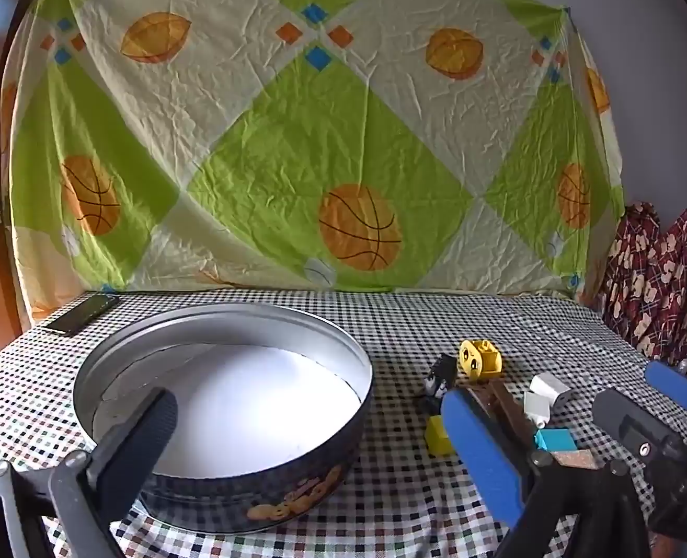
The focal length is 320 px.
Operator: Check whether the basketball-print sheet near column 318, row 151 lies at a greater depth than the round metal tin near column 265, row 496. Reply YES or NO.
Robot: YES
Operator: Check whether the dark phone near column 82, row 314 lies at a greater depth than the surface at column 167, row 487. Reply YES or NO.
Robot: YES
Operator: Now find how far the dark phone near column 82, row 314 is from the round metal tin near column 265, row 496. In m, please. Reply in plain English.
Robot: Taking depth into account, the round metal tin near column 265, row 496 and the dark phone near column 82, row 314 are 0.490m apart.
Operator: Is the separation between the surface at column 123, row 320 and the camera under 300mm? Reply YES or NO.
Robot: NO
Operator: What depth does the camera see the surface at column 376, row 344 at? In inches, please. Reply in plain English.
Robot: In camera coordinates, the surface at column 376, row 344 has a depth of 17.4in.
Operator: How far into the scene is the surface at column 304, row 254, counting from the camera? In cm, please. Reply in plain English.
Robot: The camera is separated from the surface at column 304, row 254 by 58.0cm.
